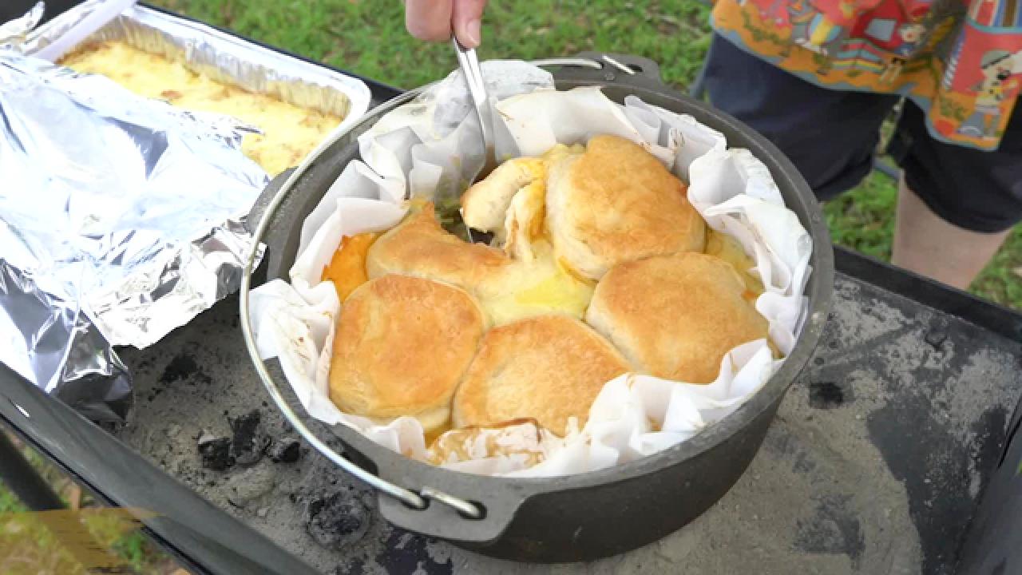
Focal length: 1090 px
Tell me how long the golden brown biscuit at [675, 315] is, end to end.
Around 0.101 metres long.
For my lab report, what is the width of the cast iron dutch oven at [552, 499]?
Around 0.279 metres across.
